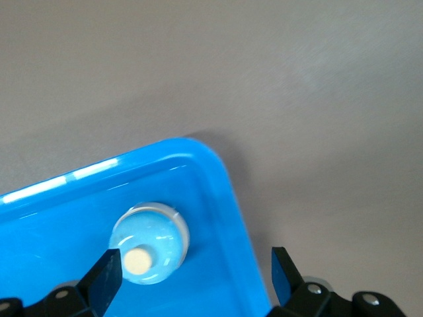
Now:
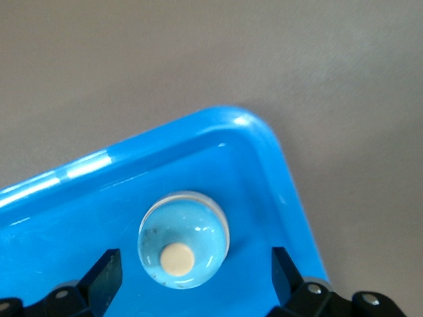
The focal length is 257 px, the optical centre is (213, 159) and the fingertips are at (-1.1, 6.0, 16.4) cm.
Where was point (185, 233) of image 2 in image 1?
[146, 240]
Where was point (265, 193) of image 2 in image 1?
[215, 209]
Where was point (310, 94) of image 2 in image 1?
[263, 125]
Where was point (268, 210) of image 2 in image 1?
[220, 221]
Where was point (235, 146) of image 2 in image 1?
[192, 169]
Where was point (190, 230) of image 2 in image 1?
[151, 238]
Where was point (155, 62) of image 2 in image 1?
[132, 92]
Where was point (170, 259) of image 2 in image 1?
[131, 261]
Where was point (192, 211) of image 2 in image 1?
[155, 222]
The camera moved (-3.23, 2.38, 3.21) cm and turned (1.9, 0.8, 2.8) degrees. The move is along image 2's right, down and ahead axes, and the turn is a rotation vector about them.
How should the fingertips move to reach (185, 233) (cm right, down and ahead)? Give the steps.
Match in image 1: (146, 240)
Lens distortion: small
With the camera's turn undone = (146, 240) rotated by (-1.9, -0.8, -2.8) degrees = (146, 253)
Disparity in x = 146 − 185 = -39 px
Pixels from centre = 146 − 213 = -67 px
Depth = (focal length × move right − pixels from centre × move ahead) / disparity = (257 × (-3.23) − (-67) × 3.21) / (-39) = (-830.11 − (-215.07)) / (-39) = -615.04 / (-39) = 15.8 cm
Right of the camera = (x − centre x) × depth / focal length = (185 − 213) × 15.8 / 257 = -1.7 cm
Down from the camera = (y − centre y) × depth / focal length = (233 − 159) × 15.8 / 257 = 4.5 cm
Offset = (right, down, depth) − fingertips = (-1.7, 4.5, 15.8) − (-1.1, 6.0, 16.4) = (-0.6, -1.5, -0.6) cm
Is that point where the fingertips would close? maybe
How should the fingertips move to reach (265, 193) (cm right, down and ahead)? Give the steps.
Match in image 1: (215, 209)
Lens distortion: small
With the camera's turn undone = (215, 209) rotated by (-1.9, -0.8, -2.8) degrees = (214, 218)
Disparity in x = 214 − 265 = -51 px
Pixels from centre = 214 − 213 = 1 px
Depth = (focal length × move right − pixels from centre × move ahead) / disparity = (257 × (-3.23) − 1 × 3.21) / (-51) = (-830.11 − 3.21) / (-51) = -833.32 / (-51) = 16.3 cm
Right of the camera = (x − centre x) × depth / focal length = (265 − 213) × 16.3 / 257 = 3.3 cm
Down from the camera = (y − centre y) × depth / focal length = (193 − 159) × 16.3 / 257 = 2.2 cm
Offset = (right, down, depth) − fingertips = (3.3, 2.2, 16.3) − (-1.1, 6.0, 16.4) = (4.4, -3.8, -0.1) cm
Is that point where the fingertips would close? no
